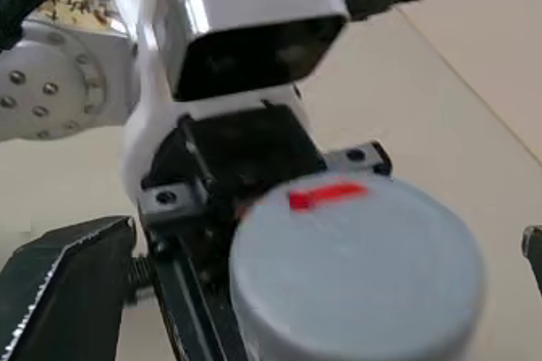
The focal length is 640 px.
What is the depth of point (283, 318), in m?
0.102
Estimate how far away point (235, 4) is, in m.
0.145
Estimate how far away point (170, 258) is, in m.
0.174
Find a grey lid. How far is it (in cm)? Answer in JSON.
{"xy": [359, 285], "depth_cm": 10.5}
